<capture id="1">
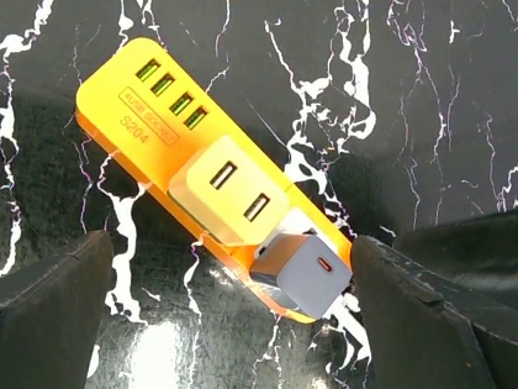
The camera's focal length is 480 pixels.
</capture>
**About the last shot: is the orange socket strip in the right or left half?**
Left

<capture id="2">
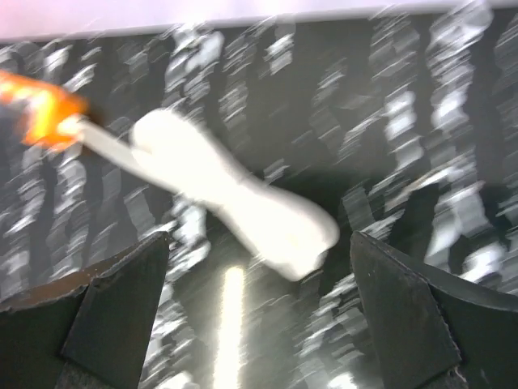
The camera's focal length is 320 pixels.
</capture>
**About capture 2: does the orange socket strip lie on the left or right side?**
Left

